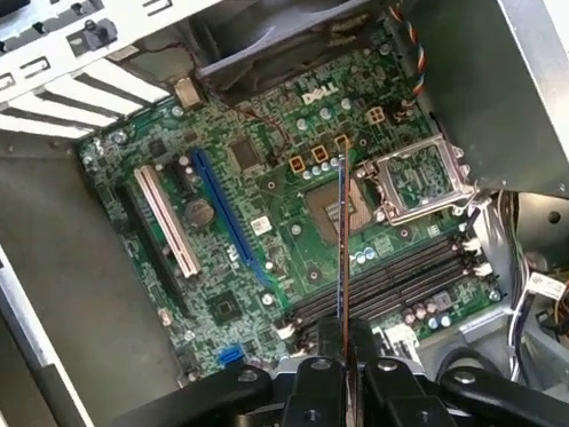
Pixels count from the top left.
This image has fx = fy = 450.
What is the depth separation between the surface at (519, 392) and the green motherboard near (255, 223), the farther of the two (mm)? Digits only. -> 240
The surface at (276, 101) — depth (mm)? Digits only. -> 333
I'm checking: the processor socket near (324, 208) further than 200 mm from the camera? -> yes
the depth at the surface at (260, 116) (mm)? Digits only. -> 335
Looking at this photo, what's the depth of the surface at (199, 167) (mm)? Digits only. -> 331
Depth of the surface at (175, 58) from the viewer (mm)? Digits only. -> 258
